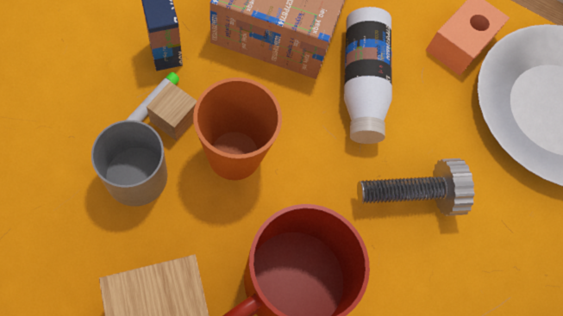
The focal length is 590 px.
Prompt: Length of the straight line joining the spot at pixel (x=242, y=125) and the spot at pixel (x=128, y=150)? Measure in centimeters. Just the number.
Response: 10.4

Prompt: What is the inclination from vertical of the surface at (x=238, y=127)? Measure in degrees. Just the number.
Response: 8

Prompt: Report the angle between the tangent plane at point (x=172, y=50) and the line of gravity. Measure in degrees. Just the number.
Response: 0

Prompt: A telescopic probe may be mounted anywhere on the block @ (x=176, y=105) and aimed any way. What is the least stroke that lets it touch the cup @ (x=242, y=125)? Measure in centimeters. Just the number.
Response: 2.2

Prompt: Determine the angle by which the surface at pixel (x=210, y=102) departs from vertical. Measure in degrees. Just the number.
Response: 7

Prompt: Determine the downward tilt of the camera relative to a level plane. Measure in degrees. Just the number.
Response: 69

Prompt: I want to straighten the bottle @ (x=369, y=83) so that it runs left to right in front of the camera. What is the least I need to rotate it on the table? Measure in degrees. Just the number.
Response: 86

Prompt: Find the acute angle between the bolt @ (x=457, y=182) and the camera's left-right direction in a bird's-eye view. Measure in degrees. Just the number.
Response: 6

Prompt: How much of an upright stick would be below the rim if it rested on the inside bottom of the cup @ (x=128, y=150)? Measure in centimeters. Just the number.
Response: 5.5

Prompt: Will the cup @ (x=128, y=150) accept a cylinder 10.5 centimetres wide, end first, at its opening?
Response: No

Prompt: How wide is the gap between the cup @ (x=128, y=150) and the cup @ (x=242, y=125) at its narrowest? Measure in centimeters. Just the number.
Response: 2.9

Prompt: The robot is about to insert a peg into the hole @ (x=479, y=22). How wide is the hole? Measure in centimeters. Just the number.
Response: 1.9

